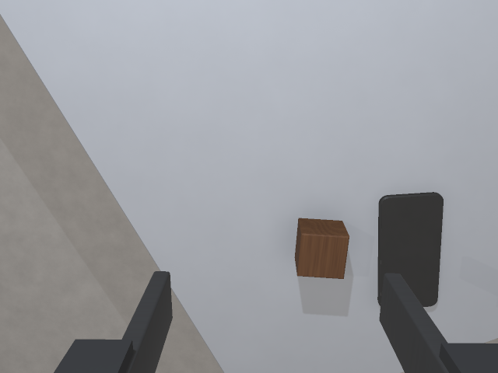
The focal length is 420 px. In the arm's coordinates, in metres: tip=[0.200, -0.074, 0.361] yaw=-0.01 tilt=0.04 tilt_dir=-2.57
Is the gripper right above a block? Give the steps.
Block: pixel (321, 248)
Spot straight below the gripper: (270, 147)
Error right in the image ≈ 0.055 m
Error up in the image ≈ -0.099 m
Image right, in the arm's axes = (cos(yaw), sin(yaw)) = (cos(-0.01), sin(-0.01)) = (1.000, -0.010)
Image up, in the arm's axes = (-sin(yaw), cos(yaw)) = (0.010, 1.000)
Move = error right · image right + error up · image up = 0.055 · (1.000, -0.010) + (-0.099) · (0.010, 1.000) = (0.054, -0.100) m
New position = tip + move = (0.200, -0.074) + (0.054, -0.100) = (0.254, -0.174) m
Length of the move = √(0.054² + (-0.100)²) = 0.114 m
Lined up (within 0.02 m)? 0.114 ≥ 0.02, so no
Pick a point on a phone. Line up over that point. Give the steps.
Phone: pixel (411, 242)
Spot straight below the gripper: (270, 147)
Error right in the image ≈ 0.163 m
Error up in the image ≈ -0.109 m
Image right, in the arm's axes = (cos(yaw), sin(yaw)) = (cos(-0.01), sin(-0.01)) = (1.000, -0.010)
Image up, in the arm's axes = (-sin(yaw), cos(yaw)) = (0.010, 1.000)
Move = error right · image right + error up · image up = 0.163 · (1.000, -0.010) + (-0.109) · (0.010, 1.000) = (0.162, -0.111) m
New position = tip + move = (0.200, -0.074) + (0.162, -0.111) = (0.362, -0.185) m
Length of the move = √(0.162² + (-0.111)²) = 0.196 m
Already lined up (within 0.02 m)? 0.196 ≥ 0.02, so no
